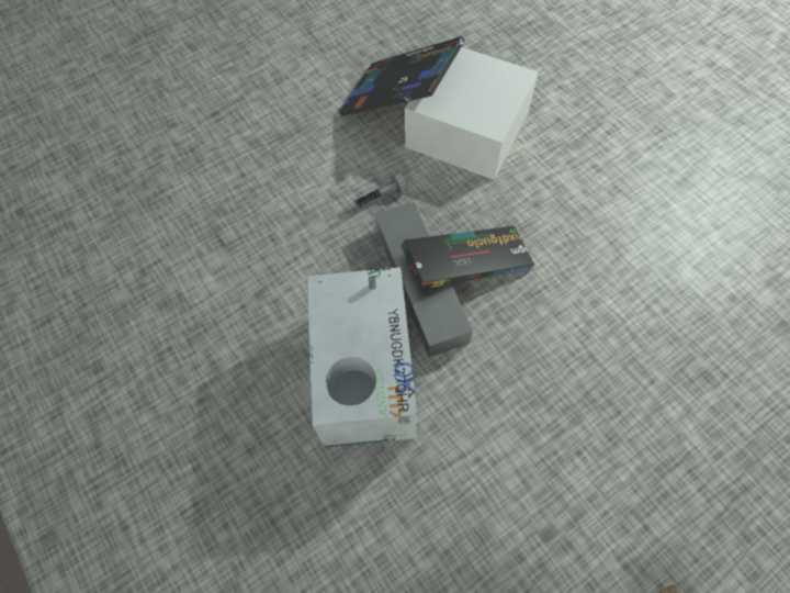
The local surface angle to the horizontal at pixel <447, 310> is 0 degrees.
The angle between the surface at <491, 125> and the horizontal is 0 degrees.
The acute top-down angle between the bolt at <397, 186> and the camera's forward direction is 63 degrees.
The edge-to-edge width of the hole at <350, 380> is 0.033 metres.
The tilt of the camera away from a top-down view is 26 degrees.
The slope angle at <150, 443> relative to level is 0 degrees.
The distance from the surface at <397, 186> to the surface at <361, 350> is 0.183 metres.
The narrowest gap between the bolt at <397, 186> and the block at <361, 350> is 0.093 metres.
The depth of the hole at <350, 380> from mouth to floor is 0.028 metres.
